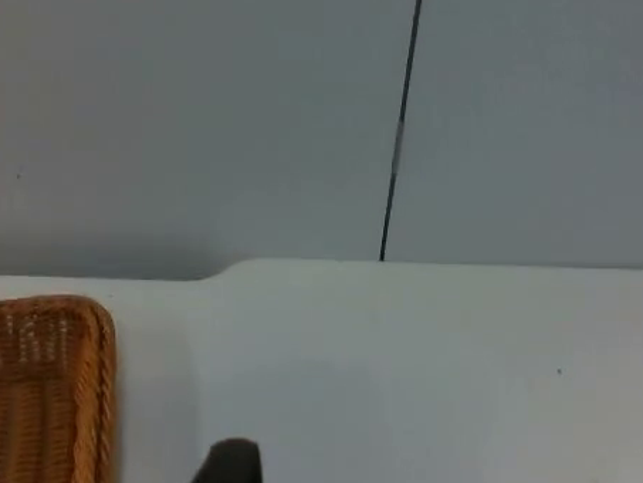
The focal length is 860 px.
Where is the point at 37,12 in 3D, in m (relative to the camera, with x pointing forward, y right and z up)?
(0.570, -0.186, 0.150)

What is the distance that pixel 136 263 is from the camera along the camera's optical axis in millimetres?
746

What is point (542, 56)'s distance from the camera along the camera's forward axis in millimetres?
599

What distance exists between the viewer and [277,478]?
1.908ft

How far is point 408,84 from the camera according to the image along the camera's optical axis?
24.16 inches

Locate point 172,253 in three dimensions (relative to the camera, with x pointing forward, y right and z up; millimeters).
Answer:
(738, -128, -10)

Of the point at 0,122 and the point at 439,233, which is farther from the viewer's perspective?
the point at 439,233

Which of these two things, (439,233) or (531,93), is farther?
(439,233)

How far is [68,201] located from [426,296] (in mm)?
301

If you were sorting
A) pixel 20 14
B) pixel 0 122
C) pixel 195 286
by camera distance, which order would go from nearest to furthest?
pixel 20 14 → pixel 0 122 → pixel 195 286

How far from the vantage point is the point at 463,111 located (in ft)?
2.069

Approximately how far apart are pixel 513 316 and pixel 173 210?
0.946 ft

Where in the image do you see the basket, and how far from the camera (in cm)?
(98, 428), 53.3 cm

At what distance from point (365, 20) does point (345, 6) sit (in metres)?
0.017

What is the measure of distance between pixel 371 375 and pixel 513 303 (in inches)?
5.70

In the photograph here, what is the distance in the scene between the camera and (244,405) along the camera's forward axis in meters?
0.624

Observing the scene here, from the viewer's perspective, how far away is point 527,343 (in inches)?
26.93

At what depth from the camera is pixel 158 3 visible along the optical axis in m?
0.566
